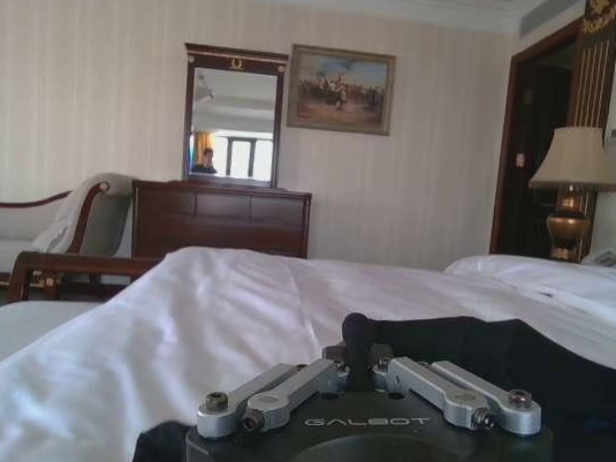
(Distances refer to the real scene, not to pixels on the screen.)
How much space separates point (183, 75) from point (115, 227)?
1241 mm

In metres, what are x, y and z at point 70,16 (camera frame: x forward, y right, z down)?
(3.355, -1.685, -1.524)

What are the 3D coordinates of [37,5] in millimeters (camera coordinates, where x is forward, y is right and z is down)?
(3332, -1901, -1587)

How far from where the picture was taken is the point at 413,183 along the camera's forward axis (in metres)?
3.655

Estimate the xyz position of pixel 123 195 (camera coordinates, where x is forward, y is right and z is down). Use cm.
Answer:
(294.2, -116.5, -22.4)

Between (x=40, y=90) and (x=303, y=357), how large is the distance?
11.745 feet

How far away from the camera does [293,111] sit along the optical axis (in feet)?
11.573

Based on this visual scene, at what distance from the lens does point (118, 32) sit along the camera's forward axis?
3391mm

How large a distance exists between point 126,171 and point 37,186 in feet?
2.092

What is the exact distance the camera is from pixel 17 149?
3.383m

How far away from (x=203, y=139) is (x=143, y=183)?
64.4cm

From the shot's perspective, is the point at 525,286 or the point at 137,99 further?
the point at 137,99

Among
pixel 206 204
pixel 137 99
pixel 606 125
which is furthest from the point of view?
pixel 137 99

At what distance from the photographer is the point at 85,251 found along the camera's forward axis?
2.830 meters

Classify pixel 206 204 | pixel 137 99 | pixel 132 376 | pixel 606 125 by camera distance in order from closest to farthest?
pixel 132 376 → pixel 606 125 → pixel 206 204 → pixel 137 99

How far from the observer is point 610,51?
98.08 inches

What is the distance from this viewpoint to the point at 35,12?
10.935ft

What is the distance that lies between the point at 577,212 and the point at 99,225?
9.188 feet

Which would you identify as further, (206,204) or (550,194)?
(550,194)

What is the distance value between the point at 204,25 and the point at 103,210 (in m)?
1.587

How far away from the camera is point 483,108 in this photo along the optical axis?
144.29 inches

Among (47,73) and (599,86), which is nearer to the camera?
(599,86)

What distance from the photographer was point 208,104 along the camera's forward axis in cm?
343.9
